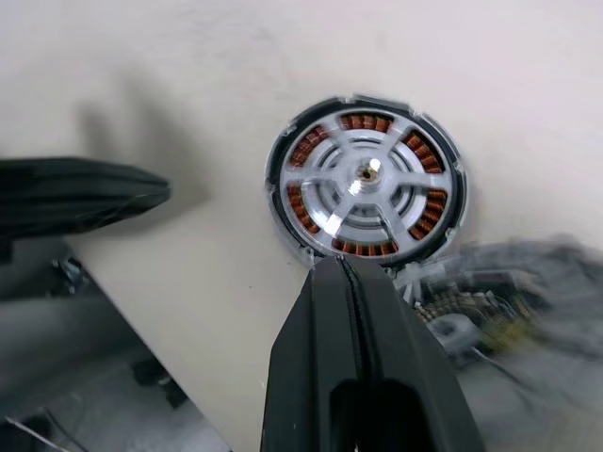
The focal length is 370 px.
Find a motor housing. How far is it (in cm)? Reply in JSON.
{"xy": [307, 152], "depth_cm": 18.8}
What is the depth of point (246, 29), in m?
0.233
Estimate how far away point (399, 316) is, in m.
0.069
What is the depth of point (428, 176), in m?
0.178
